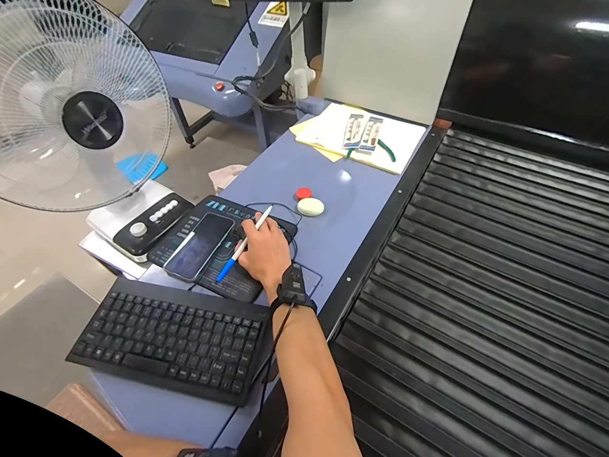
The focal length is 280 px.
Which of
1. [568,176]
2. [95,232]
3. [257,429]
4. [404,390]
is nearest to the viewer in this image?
[257,429]

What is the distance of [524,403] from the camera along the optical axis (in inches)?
16.13

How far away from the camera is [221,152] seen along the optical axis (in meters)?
1.27

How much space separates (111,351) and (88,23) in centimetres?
69.8

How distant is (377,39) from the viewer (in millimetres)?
825

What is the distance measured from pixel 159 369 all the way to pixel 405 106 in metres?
0.90

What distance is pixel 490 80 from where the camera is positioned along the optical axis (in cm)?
121.9

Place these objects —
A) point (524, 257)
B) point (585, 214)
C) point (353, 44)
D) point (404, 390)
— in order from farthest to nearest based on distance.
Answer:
point (353, 44) > point (585, 214) > point (524, 257) > point (404, 390)

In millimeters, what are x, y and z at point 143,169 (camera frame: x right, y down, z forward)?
(-475, -175, 836)

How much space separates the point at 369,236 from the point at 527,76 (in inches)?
44.79

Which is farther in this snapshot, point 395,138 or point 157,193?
point 157,193

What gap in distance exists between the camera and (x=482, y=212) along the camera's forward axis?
63.1cm

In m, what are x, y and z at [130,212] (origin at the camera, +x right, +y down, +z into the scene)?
(-0.588, -0.054, 0.958)

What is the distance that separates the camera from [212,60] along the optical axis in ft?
4.86

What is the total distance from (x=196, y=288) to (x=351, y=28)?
0.83 meters

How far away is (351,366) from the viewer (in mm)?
453

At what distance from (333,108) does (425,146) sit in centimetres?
31.3

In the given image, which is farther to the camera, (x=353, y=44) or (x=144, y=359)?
(x=353, y=44)

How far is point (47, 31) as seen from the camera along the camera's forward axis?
1.909 feet

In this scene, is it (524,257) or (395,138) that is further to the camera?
(395,138)

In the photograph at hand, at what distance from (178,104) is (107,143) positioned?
152.0 cm

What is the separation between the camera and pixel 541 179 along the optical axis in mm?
716

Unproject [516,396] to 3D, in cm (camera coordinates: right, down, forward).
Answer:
(31.2, 24.7, 41.6)
